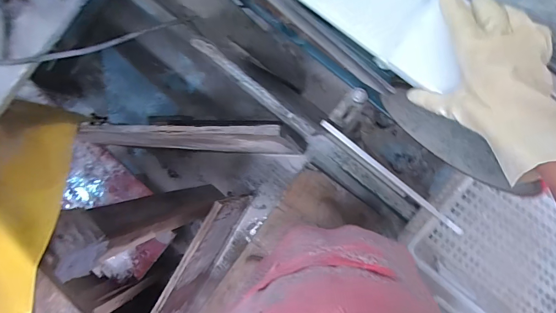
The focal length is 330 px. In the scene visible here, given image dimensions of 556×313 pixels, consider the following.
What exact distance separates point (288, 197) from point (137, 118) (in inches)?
26.93

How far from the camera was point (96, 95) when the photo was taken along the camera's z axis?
138.2 centimetres

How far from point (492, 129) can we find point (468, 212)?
70.9 cm

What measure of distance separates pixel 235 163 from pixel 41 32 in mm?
747

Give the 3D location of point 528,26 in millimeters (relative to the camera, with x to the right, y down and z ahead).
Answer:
(239, -124, 315)

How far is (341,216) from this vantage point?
115.6 cm

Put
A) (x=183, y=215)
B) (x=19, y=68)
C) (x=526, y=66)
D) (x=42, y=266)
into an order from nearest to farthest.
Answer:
(x=526, y=66), (x=42, y=266), (x=19, y=68), (x=183, y=215)

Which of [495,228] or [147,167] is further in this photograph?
[147,167]

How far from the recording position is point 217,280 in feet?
3.999

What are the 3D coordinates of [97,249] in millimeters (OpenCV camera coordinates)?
(-315, 163, 575)

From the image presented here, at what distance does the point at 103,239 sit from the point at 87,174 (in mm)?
499

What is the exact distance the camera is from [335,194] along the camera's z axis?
1.156m

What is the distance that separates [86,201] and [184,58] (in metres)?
0.609

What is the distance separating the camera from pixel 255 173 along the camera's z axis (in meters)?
1.221

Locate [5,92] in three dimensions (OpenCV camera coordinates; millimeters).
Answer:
(-471, -110, 571)

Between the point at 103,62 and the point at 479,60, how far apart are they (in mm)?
1411

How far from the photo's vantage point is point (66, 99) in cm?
130.8

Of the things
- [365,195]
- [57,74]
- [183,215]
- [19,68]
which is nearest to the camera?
[19,68]

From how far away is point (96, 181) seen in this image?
998 millimetres

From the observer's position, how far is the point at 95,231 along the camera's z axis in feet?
1.932

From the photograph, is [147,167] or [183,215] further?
[147,167]

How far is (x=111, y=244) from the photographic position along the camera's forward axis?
62.5 cm

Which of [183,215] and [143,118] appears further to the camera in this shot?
[143,118]
